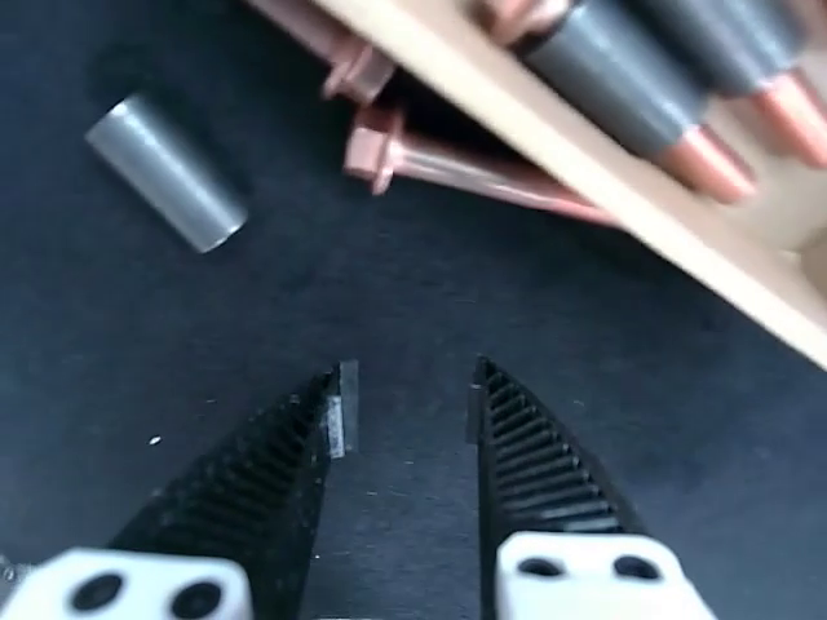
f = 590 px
how wide is the loose sleeve, more than 1.3 in? (yes/no)
=> No.
So how far away from us is the black cloth in this picture? No need to be exact.
=> 6 in.
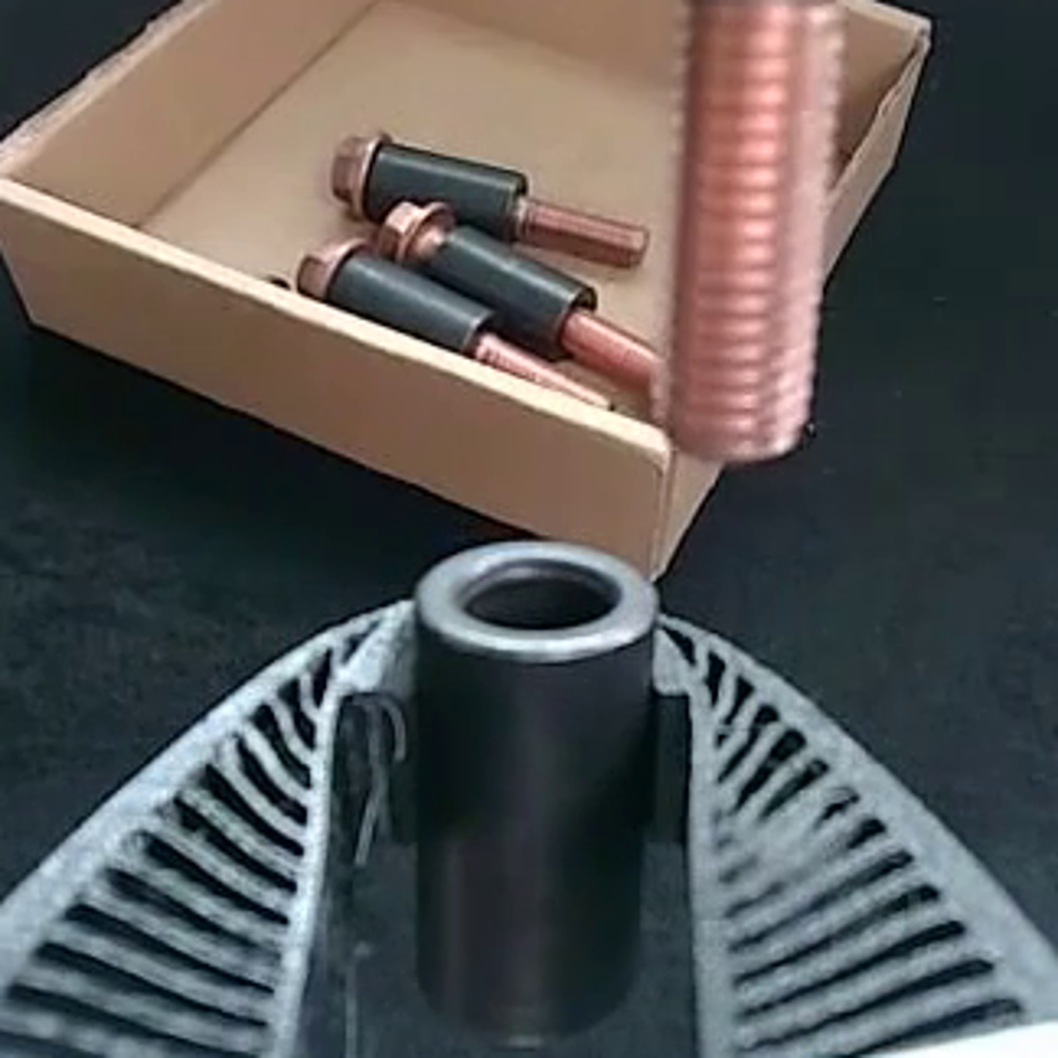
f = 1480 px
how wide is the black sleeve, more than 2 in? (yes/no)
=> No.
So how far away from us is the black sleeve in this picture? No need to be exact.
=> 5 in.
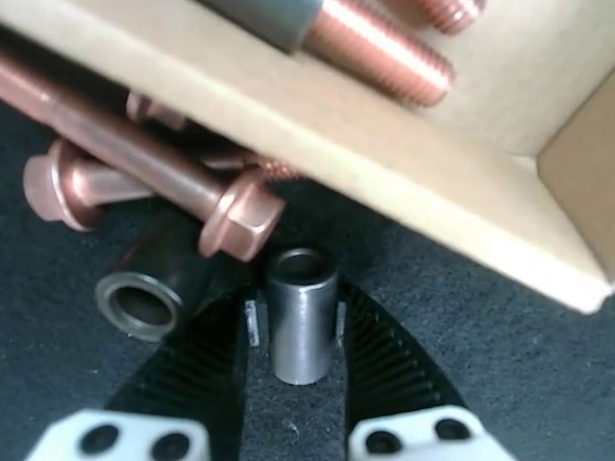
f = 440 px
So how far away from us is the steel sleeve in this picture? No need to be exact.
=> 5 in.
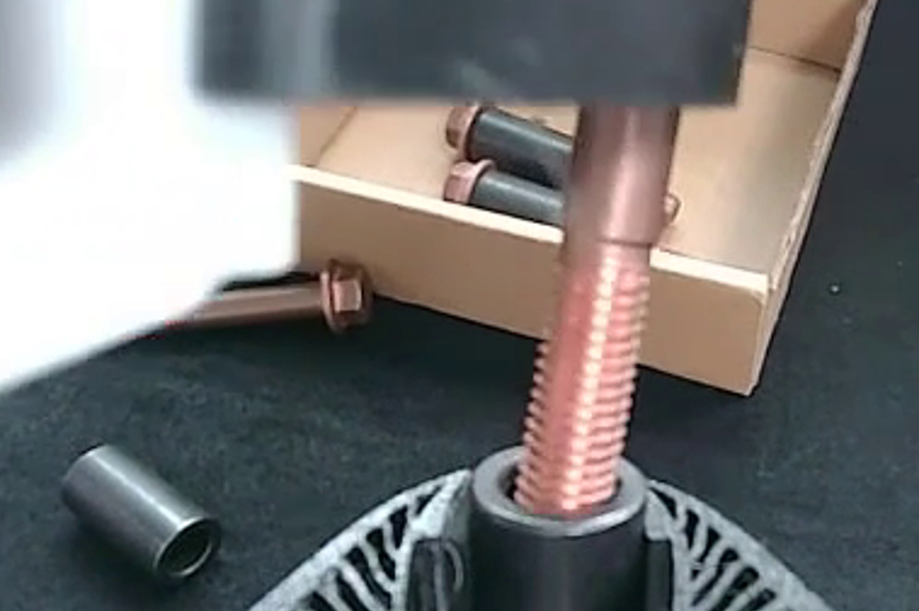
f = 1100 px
So how far away from us is the box in this picture? No need to be exact.
=> 13 in.
